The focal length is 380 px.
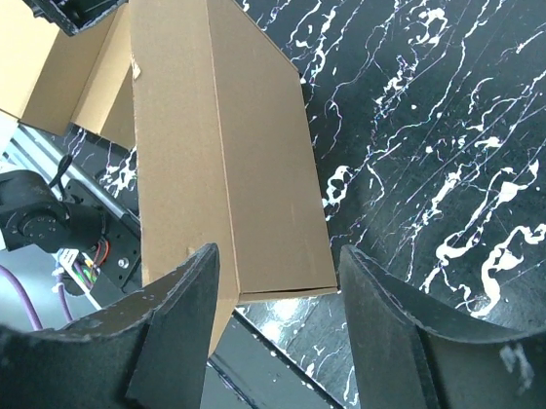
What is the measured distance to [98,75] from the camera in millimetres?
523

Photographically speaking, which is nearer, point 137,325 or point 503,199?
point 137,325

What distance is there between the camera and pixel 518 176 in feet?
1.089

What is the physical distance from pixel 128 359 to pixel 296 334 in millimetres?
357

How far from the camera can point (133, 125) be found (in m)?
0.542

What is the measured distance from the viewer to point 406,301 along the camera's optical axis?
0.088 m

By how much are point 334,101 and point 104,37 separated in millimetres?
340

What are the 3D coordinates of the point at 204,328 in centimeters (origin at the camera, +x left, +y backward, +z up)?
(2.1, -11.9, -3.9)

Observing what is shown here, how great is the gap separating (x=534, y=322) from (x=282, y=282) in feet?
0.713

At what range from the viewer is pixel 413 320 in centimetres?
7.4

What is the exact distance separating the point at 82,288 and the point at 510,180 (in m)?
0.554

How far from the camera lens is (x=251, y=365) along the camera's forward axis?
0.413 meters

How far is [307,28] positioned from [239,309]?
13.50 inches

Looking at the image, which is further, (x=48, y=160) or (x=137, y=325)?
(x=48, y=160)

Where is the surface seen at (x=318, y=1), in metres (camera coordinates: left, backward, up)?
(-0.055, -0.459, 0.247)

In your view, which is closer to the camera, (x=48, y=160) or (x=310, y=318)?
(x=310, y=318)

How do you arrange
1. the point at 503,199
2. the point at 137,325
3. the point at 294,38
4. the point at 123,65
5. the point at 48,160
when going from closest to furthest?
the point at 137,325, the point at 503,199, the point at 294,38, the point at 123,65, the point at 48,160

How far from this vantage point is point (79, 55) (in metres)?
0.510

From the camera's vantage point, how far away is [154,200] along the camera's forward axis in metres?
0.208

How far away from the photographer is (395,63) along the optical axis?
401 mm

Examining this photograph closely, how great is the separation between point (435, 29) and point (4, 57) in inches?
21.74

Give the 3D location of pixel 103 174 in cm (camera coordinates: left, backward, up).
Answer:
(25.3, -57.5, 4.4)

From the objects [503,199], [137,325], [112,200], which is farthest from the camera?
[112,200]
